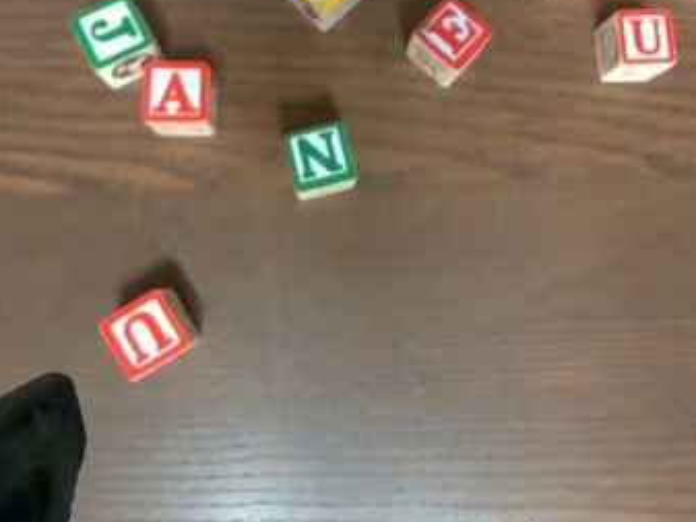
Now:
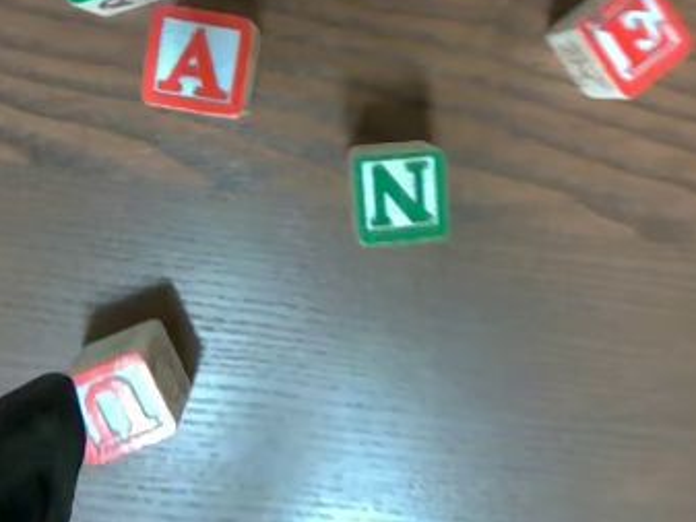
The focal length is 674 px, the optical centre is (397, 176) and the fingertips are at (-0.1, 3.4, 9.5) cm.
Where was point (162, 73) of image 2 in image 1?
[154, 102]
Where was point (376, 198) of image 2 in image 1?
[303, 160]
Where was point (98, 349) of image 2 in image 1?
[127, 305]
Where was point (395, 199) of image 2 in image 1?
[316, 158]
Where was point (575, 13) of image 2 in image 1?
[415, 30]
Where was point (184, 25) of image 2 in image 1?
[165, 71]
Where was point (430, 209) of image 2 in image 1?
[341, 161]
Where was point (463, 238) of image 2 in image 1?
[377, 195]
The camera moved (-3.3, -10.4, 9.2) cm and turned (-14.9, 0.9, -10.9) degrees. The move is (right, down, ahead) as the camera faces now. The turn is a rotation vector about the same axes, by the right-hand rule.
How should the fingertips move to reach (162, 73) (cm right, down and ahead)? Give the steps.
Match in image 1: (154, 102)
Lens distortion: small
With the camera's turn undone = (154, 102) rotated by (14.9, -0.9, 10.9) degrees = (161, -136)
Disparity in y = -136 - 73 = -209 px
Pixels from centre = -136 - 176 = -312 px
Depth = (focal length * move down - pixels from centre * move ahead) / disparity = (674 * (-10.4) - (-312) * 9.2) / (-209) = (-7009.6 - (-2870.4)) / (-209) = -4139.2 / (-209) = 19.8 cm
Right of the camera = (x - centre x) * depth / focal length = (162 - 397) * 19.8 / 674 = -6.9 cm
Down from the camera = (y - centre y) * depth / focal length = (73 - 176) * 19.8 / 674 = -3.0 cm
Offset = (right, down, depth) - fingertips = (-6.9, -3.0, 19.8) - (-0.1, 3.4, 9.5) = (-6.8, -6.4, 10.3) cm
Is that point where the fingertips would close? no
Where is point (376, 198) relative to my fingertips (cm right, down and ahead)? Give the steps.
Match in image 1: (303, 160)
Lens distortion: small
With the camera's turn undone = (303, 160) rotated by (14.9, -0.9, 10.9) degrees = (310, -40)
Disparity in y = -40 - 198 = -238 px
Pixels from centre = -40 - 176 = -216 px
Depth = (focal length * move down - pixels from centre * move ahead) / disparity = (674 * (-10.4) - (-216) * 9.2) / (-238) = (-7009.6 - (-1987.2)) / (-238) = -5022.4 / (-238) = 21.1 cm
Right of the camera = (x - centre x) * depth / focal length = (376 - 397) * 21.1 / 674 = -0.7 cm
Down from the camera = (y - centre y) * depth / focal length = (198 - 176) * 21.1 / 674 = 0.7 cm
Offset = (right, down, depth) - fingertips = (-0.7, 0.7, 21.1) - (-0.1, 3.4, 9.5) = (-0.6, -2.7, 11.6) cm
Is that point where the fingertips would close? no
